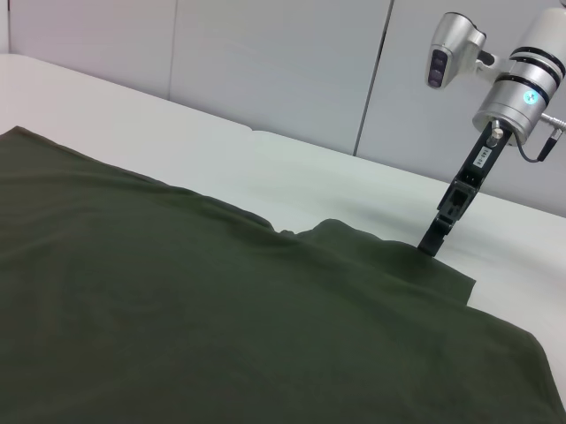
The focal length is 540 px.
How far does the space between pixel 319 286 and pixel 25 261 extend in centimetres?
24.9

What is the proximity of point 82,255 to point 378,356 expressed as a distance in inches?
10.30

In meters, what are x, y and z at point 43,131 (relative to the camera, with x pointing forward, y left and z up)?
(0.740, 0.317, 0.115)

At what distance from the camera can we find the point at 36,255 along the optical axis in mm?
457

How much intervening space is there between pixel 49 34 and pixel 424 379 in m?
0.99

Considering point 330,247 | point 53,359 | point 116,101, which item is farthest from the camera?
point 116,101

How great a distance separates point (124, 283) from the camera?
44.0 centimetres

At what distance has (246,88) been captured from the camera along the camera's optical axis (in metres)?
0.94

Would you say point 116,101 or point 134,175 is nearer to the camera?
point 134,175

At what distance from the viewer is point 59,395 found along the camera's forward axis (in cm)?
32.7

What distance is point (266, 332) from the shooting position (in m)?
0.41

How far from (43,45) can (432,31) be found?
749 millimetres

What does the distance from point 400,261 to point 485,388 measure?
7.18 inches

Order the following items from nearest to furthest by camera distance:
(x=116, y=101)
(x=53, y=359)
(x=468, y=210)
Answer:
1. (x=53, y=359)
2. (x=468, y=210)
3. (x=116, y=101)

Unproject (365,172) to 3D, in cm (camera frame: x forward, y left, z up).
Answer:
(82.3, -13.6, 6.5)

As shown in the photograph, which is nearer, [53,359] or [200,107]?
[53,359]

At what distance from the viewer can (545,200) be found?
0.81m

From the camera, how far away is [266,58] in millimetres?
900

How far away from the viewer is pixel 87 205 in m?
0.56

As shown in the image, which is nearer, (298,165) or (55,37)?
(298,165)

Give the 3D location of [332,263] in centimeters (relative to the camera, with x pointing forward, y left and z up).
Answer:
(52.0, -5.3, -4.7)

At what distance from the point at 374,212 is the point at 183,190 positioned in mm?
240

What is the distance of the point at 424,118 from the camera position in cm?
83.2
